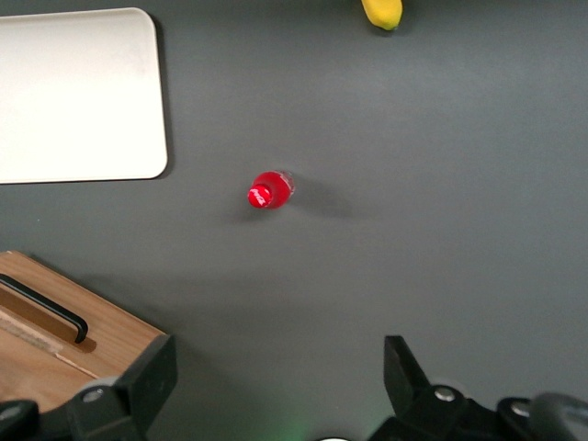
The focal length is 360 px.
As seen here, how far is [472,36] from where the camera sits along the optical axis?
54.0cm

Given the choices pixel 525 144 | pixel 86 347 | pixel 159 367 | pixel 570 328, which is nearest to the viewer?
pixel 159 367

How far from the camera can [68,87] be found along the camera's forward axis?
59.3 centimetres

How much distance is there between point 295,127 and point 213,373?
47.9 centimetres

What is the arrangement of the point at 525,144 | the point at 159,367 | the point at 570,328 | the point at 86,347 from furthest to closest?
the point at 570,328 → the point at 525,144 → the point at 86,347 → the point at 159,367

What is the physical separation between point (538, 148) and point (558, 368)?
15.35 inches

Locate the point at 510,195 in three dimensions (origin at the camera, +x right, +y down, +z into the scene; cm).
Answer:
(34.7, -4.2, 57.5)

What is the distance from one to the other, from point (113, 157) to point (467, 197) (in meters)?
0.602

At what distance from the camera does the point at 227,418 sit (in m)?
0.683

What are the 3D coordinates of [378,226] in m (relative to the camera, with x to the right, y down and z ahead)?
(0.136, 0.010, 0.599)

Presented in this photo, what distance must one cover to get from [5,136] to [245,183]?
1.419ft

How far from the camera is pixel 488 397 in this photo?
0.638m

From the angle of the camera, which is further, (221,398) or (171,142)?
(221,398)

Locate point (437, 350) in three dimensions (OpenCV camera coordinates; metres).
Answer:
(0.249, 0.232, 0.629)

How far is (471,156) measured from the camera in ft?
1.868

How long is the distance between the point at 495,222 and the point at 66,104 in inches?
29.56

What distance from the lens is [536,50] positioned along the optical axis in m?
0.537

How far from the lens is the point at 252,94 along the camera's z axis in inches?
22.73

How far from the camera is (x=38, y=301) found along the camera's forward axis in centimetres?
52.3

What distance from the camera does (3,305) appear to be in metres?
0.519

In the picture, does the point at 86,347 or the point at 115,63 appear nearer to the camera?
the point at 86,347

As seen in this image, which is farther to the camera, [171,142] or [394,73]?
[171,142]

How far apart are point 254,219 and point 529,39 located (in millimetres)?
515
